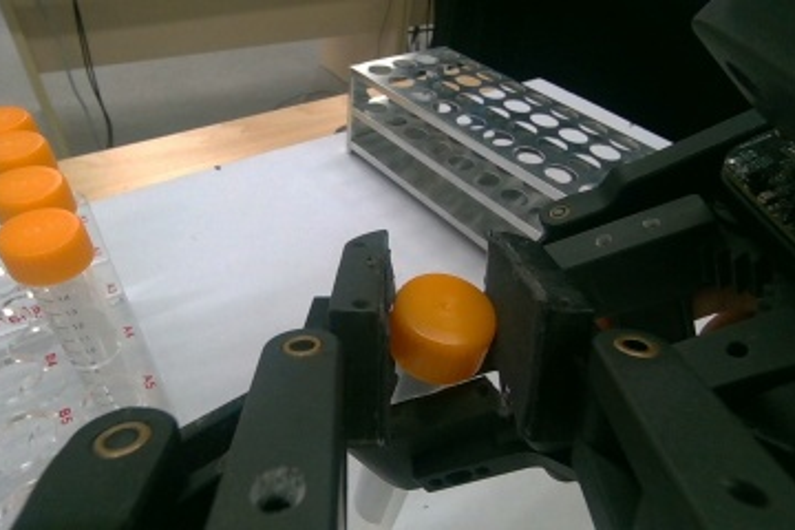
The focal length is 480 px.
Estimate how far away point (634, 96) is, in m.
1.06
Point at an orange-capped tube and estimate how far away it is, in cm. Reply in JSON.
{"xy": [12, 149], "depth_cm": 15.4}
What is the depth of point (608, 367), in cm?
6.5
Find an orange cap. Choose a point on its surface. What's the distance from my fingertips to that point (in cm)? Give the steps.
Where the fingertips would meet: pixel (431, 273), depth ≈ 11.2 cm
Orange cap: pixel (442, 319), depth ≈ 9.3 cm
Forward = object depth − fingertip depth = 9.3 − 11.2 = -1.9 cm
Right of the fingertips ≈ 0.1 cm
Down from the fingertips ≈ 0.8 cm
Total distance = √(forward² + right² + down²) = √((-1.9)² + 0.1² + 0.8²) = 2.1 cm
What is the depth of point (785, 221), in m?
0.08
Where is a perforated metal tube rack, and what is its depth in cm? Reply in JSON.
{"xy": [484, 149], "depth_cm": 28.5}
